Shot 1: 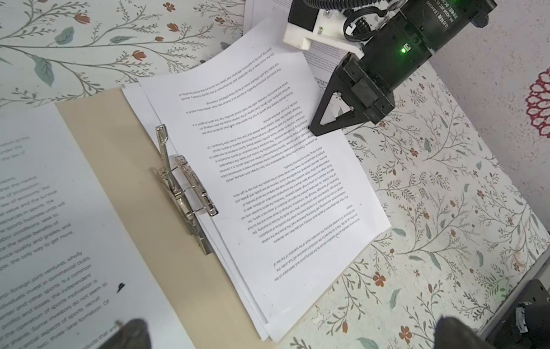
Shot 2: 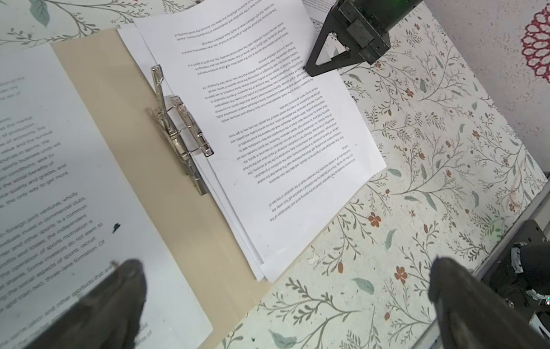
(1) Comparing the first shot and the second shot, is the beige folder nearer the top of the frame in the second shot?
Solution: yes
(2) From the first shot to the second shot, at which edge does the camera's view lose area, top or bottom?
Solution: top
